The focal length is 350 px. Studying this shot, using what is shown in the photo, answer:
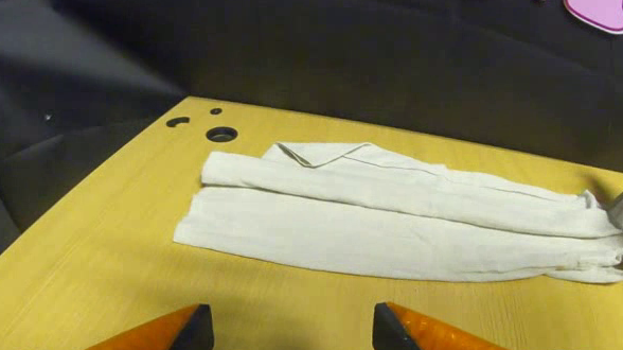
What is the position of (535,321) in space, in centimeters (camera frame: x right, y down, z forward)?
(24.0, 18.0, 27.1)

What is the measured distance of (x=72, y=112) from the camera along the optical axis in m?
0.554

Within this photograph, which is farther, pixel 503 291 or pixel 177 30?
pixel 177 30

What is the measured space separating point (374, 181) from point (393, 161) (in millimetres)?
79

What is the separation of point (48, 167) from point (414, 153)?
0.735m

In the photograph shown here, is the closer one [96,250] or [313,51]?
[96,250]

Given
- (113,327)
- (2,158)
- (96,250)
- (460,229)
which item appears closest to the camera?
(113,327)

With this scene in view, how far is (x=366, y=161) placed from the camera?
508mm

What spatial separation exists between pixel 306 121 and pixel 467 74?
0.293m

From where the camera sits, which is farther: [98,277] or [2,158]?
[2,158]

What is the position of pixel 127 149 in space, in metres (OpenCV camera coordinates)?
(-0.292, -0.044, 0.482)

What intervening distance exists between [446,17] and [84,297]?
0.593 metres

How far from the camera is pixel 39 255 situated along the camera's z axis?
279 mm

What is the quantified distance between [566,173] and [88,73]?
3.184ft

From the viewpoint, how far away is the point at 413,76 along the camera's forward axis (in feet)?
1.667

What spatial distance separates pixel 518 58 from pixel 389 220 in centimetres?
35.8

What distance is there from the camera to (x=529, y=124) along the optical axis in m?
0.528

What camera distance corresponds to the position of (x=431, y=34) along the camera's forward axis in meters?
0.442

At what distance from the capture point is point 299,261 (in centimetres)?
33.5

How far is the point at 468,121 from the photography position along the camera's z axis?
55.4 cm

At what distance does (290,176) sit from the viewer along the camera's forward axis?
44.6 cm

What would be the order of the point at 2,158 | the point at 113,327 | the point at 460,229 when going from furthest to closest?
the point at 2,158, the point at 460,229, the point at 113,327

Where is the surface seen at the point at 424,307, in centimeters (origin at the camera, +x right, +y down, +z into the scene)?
(11.0, 14.6, 29.4)
